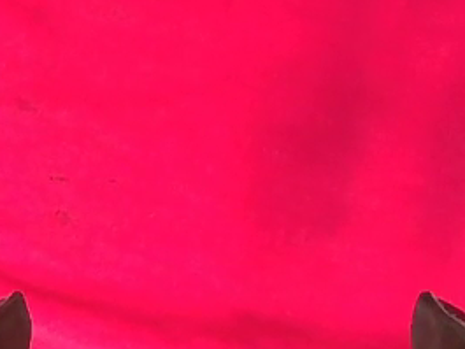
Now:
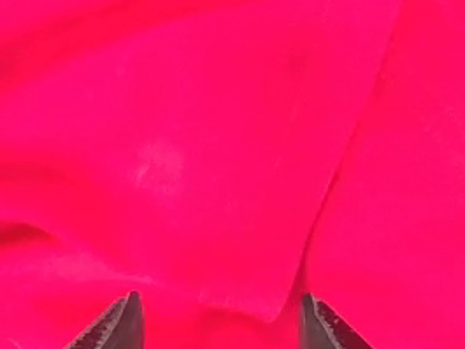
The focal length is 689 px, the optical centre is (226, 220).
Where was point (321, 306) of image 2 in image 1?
on the gripper
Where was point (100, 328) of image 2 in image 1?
on the gripper
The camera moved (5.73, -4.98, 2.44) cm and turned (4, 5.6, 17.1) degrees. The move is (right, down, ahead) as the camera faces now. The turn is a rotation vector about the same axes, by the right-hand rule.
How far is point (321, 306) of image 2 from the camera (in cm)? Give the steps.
In image 1: it moves with the camera, so can't triangulate
Estimated depth ≈ 14.0 cm
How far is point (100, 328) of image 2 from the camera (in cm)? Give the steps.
In image 1: it moves with the camera, so can't triangulate
Estimated depth ≈ 12.5 cm
